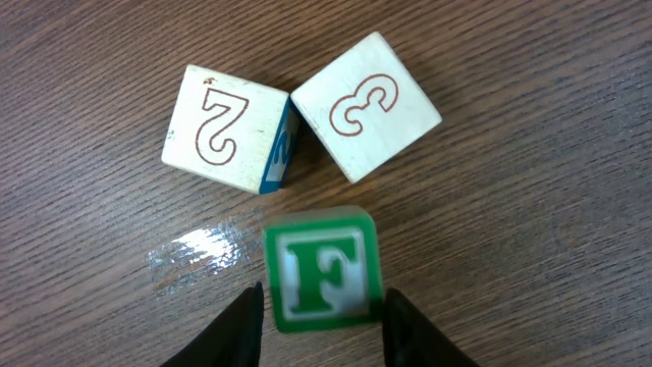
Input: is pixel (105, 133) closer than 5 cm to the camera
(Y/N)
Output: N
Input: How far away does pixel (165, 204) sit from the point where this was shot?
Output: Close to 12.4 cm.
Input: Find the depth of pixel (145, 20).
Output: I'd say 12.4 cm.
